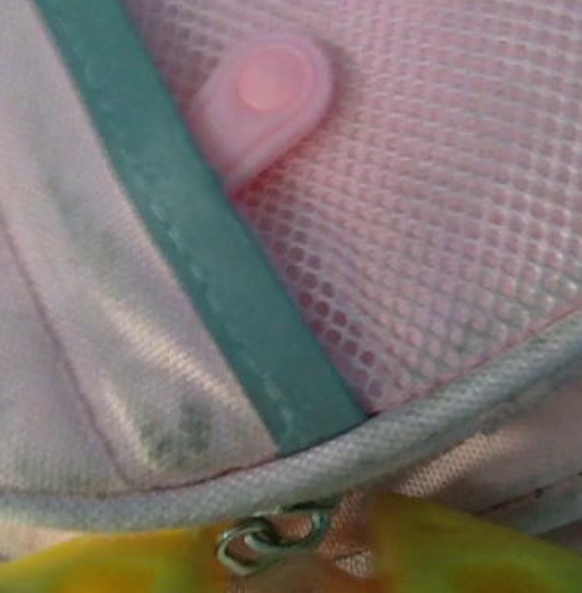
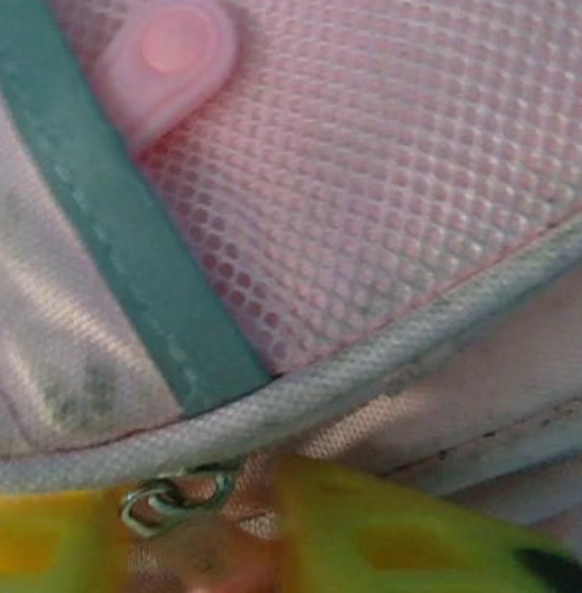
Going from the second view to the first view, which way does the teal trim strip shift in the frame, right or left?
right
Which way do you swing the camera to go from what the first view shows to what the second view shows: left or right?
right
